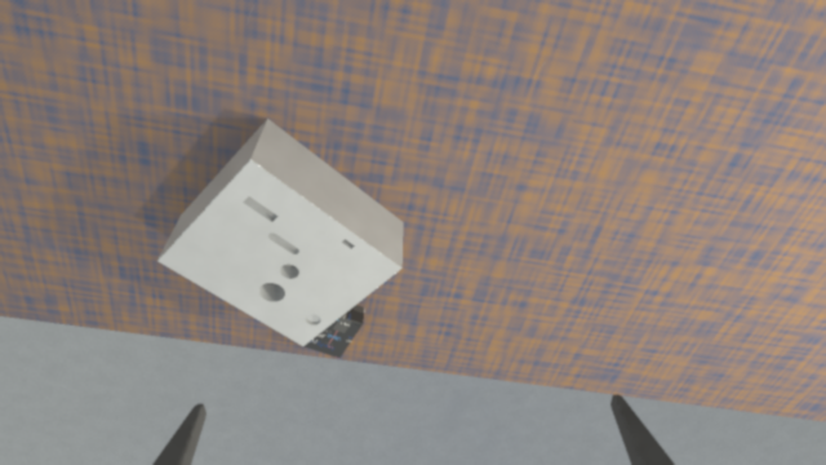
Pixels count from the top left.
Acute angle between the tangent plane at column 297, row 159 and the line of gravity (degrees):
0
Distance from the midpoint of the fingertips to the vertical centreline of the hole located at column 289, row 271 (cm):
19.0
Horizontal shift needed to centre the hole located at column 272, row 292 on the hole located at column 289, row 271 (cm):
2.6
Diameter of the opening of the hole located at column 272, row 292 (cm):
2.0
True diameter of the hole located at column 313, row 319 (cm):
1.2
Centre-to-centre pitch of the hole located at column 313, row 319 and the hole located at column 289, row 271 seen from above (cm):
5.1
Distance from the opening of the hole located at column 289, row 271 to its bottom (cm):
1.2
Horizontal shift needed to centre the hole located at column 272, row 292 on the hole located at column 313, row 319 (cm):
4.0
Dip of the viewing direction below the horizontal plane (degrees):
52
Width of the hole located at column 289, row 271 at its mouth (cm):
1.4
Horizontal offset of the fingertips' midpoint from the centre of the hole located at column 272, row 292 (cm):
21.6
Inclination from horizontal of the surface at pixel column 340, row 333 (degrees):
0
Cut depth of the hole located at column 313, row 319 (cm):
0.4
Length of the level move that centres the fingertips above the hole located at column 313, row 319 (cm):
23.1
